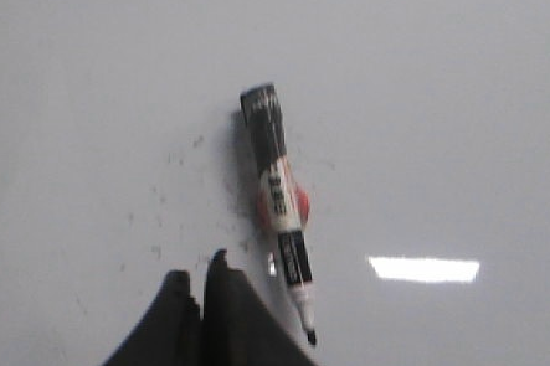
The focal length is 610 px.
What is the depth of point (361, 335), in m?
0.34
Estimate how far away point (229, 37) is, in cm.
37.2
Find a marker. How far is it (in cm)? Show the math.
Pixel: (283, 202)
Edges: (249, 90), (312, 304)
Span in the image = √((312 - 249)² + (304 - 90)²) = 223 px
True span ≈ 12.1 cm
Distance from the camera = focal length · true span / span in the image = 610 · 12.1 / 223 = 33.1 cm
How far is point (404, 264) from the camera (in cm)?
34.5
